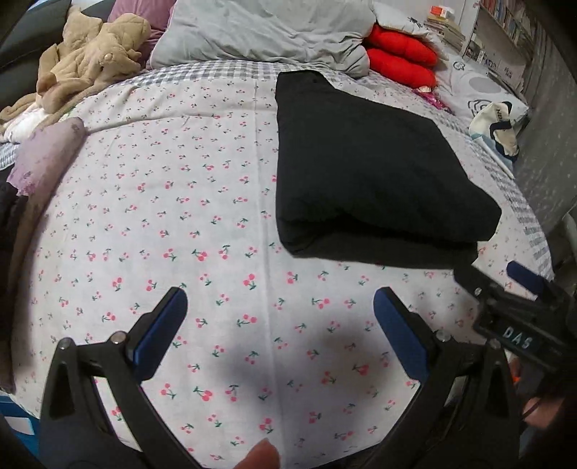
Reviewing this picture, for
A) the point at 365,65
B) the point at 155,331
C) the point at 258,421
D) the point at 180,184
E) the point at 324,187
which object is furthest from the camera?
the point at 365,65

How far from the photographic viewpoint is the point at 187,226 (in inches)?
9.81

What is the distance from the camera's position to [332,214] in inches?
8.72

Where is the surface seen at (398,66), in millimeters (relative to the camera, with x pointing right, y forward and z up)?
(492, 636, 692)

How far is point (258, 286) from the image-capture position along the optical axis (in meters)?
0.221

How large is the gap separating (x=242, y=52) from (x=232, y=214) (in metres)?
0.560

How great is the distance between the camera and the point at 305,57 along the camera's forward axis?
0.545 metres

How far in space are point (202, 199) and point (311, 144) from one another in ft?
0.507

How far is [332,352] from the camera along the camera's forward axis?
0.191 metres

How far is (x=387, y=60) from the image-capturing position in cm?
64.5

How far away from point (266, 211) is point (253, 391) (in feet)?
0.664

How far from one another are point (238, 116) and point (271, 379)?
16.63 inches

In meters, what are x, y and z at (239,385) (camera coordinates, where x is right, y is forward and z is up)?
(-0.037, 0.164, -0.138)

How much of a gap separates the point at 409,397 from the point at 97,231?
43.2 cm

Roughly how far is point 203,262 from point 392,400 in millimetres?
255

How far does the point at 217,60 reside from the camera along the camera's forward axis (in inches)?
19.58

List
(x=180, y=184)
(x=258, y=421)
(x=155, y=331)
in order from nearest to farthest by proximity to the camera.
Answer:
(x=155, y=331), (x=258, y=421), (x=180, y=184)

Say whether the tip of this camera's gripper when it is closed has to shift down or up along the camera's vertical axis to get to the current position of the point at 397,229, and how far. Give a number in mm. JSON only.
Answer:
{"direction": "up", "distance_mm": 38}

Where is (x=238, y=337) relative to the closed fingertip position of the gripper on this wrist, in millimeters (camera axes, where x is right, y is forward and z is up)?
(-39, 59, -64)

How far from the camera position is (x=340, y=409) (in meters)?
0.157

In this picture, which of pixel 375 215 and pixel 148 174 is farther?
pixel 148 174

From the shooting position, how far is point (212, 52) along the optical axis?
469 millimetres

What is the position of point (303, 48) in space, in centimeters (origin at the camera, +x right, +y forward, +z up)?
(7.4, 53.8, 59.6)

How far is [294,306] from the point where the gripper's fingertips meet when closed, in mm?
92

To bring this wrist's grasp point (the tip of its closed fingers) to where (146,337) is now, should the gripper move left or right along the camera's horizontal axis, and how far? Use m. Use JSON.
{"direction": "left", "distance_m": 0.052}

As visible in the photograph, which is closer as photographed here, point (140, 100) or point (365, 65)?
point (140, 100)

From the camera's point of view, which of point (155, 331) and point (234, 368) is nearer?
point (155, 331)
